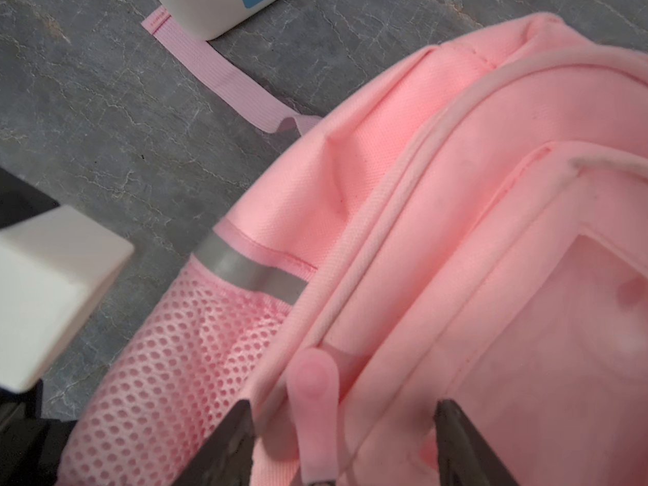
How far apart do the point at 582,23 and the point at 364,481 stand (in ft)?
1.064

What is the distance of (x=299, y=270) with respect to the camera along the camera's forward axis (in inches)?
4.86

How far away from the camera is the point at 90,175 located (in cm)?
27.5

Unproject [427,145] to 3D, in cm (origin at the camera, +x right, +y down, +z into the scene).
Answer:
(3.2, -2.8, 10.4)

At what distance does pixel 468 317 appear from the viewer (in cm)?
10.5

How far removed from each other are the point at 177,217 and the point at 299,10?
0.597ft

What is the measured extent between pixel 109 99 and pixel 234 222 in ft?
0.786

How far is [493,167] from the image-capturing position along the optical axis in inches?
4.21

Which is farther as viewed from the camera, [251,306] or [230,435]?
[251,306]

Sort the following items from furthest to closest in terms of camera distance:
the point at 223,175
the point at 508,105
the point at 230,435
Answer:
the point at 223,175
the point at 508,105
the point at 230,435

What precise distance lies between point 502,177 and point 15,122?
0.368 metres

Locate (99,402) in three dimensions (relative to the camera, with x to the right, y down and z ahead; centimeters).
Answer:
(-6.2, 4.1, 10.1)

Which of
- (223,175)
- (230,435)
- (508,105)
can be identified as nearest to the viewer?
(230,435)

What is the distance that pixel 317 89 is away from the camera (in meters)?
0.263

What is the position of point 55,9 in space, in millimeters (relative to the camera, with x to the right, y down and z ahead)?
(-236, -192, 306)

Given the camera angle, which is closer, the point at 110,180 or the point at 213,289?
the point at 213,289

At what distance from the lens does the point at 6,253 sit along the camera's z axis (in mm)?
68

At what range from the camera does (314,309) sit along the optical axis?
4.27 inches

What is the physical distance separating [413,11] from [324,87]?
0.307 feet

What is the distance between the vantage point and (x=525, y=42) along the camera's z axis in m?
0.113

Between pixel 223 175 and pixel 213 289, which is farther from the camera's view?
pixel 223 175

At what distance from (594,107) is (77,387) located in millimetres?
319

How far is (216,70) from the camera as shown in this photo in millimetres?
275
